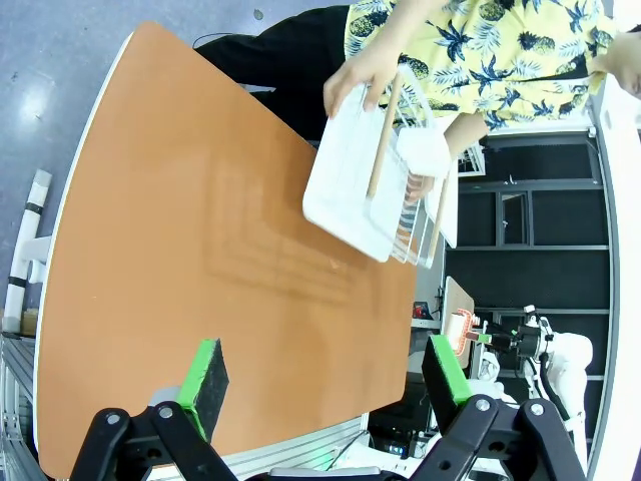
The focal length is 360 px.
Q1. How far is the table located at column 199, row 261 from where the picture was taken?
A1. The depth is 19.2 inches.

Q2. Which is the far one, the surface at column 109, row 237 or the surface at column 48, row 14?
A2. the surface at column 48, row 14

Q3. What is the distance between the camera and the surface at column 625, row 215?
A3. 106.7 inches or so.

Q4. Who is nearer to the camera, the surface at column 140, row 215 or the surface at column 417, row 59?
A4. Should be the surface at column 140, row 215.

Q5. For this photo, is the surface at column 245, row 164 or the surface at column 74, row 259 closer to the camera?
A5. Looks like the surface at column 74, row 259.

